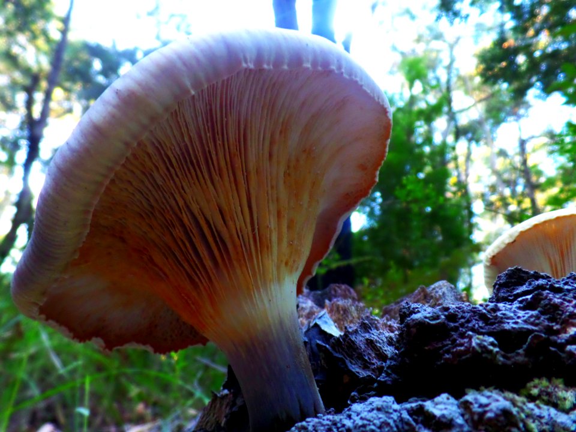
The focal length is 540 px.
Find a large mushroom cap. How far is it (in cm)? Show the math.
Position in the image: (201, 189)
Opposite edges: (30, 315), (360, 69)
Size in the image = sqrt((360 - 30)^2 + (315 - 69)^2) = 412 px
Physical size ≈ 12.0 cm
Distance = focal length * physical size / size in the image = 540 * 12.0 / 412 = 15.7 cm
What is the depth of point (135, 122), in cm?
13.2
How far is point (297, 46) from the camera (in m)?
0.141
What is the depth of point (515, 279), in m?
0.156
